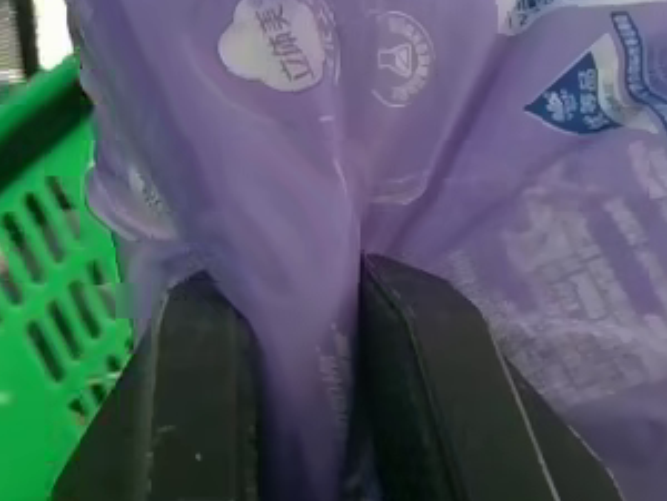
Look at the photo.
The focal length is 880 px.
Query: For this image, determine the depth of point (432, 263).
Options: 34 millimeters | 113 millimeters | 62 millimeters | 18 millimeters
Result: 113 millimeters
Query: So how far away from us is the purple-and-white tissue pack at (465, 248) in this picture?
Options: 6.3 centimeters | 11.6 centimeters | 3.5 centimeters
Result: 11.6 centimeters
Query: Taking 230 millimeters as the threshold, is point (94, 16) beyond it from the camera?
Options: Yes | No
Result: No
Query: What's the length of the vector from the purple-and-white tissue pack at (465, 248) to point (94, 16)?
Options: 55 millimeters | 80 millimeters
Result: 55 millimeters
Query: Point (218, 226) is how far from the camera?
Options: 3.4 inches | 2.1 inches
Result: 3.4 inches
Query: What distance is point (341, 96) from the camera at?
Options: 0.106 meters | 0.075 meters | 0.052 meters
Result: 0.106 meters
